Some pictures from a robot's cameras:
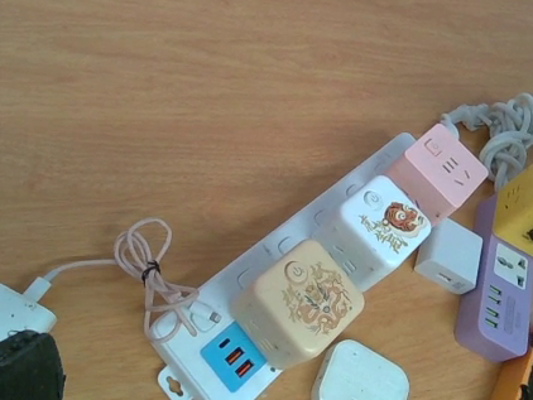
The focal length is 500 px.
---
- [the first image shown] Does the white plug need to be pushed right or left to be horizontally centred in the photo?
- Right
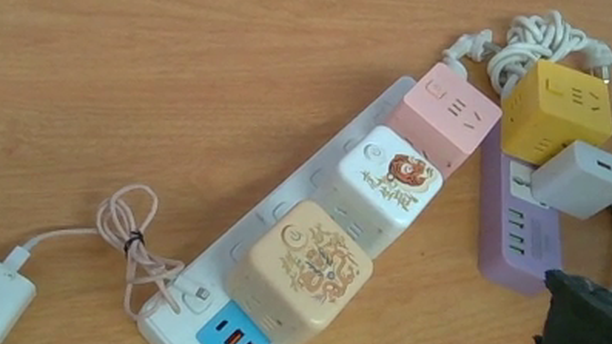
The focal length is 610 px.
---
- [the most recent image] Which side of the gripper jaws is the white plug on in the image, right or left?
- Left
